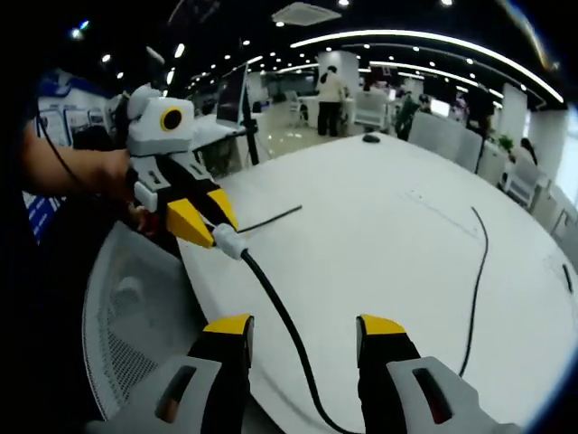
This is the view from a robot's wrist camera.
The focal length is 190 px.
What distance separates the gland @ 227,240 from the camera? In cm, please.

13.6 cm

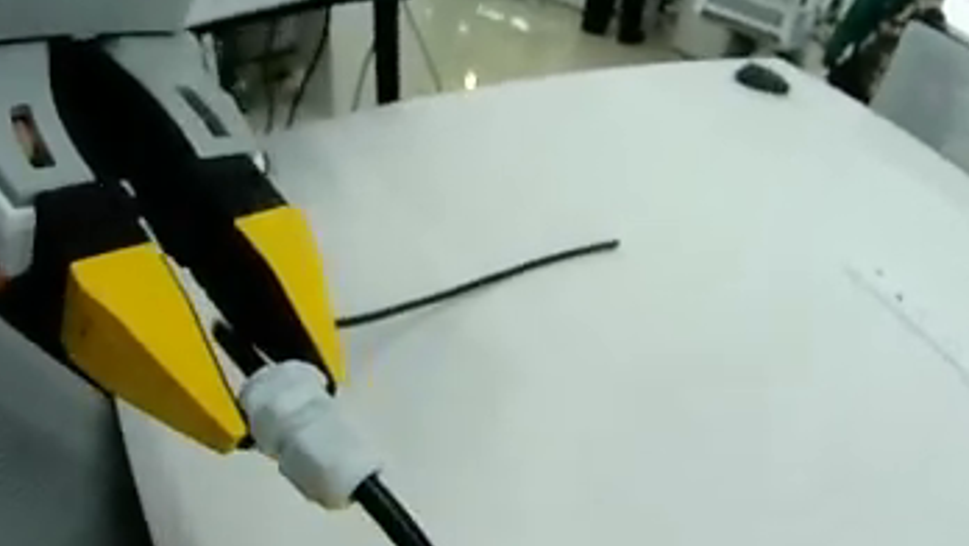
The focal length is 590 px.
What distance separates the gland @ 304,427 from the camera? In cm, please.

11.1 cm

